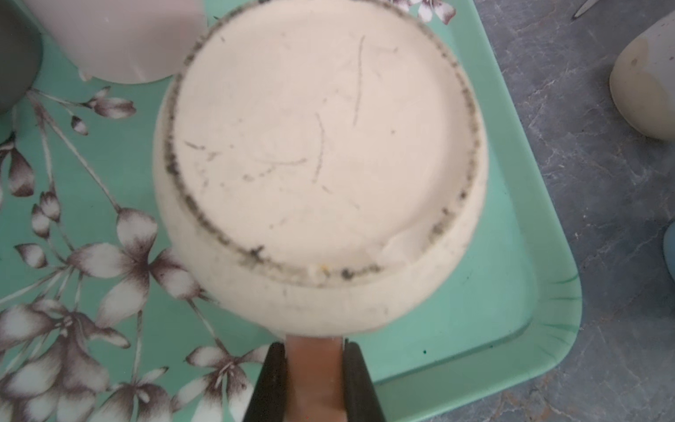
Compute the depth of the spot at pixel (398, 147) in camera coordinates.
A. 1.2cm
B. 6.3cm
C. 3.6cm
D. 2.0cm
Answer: B
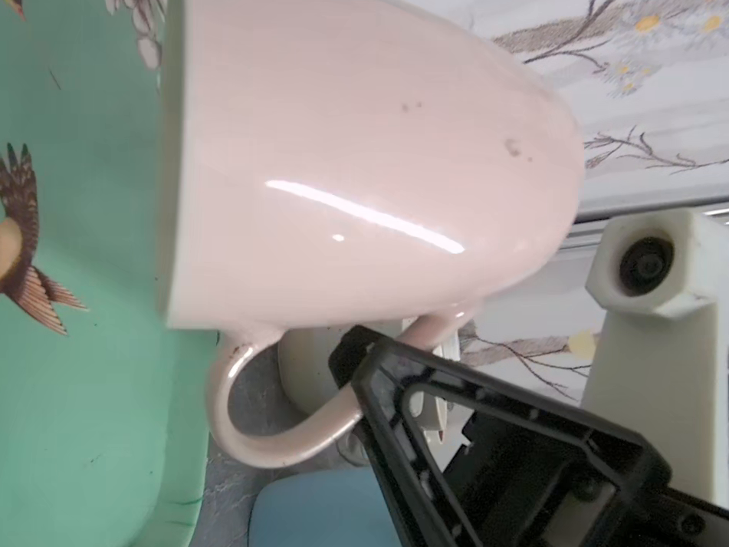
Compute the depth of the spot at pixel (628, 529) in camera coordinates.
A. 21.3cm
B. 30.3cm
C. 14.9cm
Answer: C
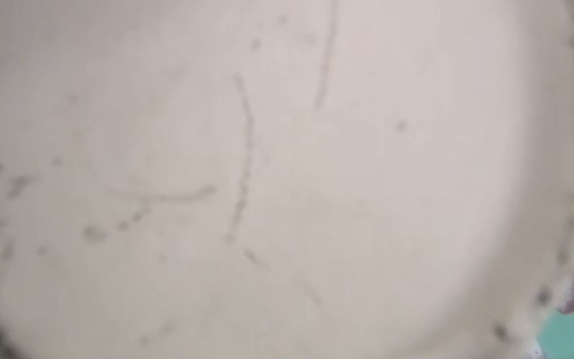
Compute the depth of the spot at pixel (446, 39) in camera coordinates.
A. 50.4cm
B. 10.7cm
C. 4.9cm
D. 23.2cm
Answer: C
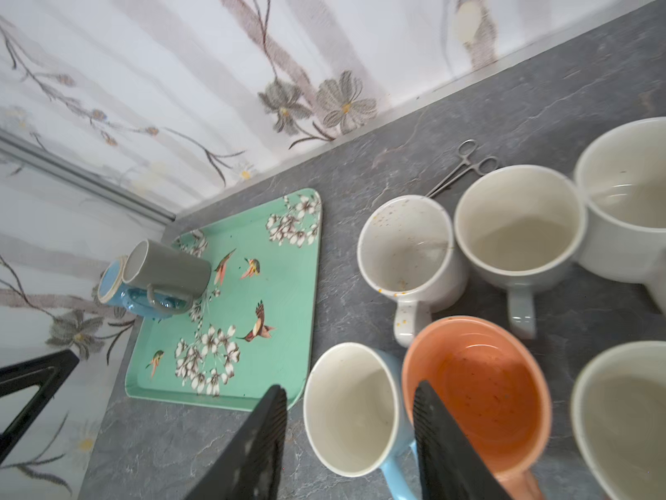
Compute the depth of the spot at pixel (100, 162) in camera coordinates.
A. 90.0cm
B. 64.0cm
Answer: B
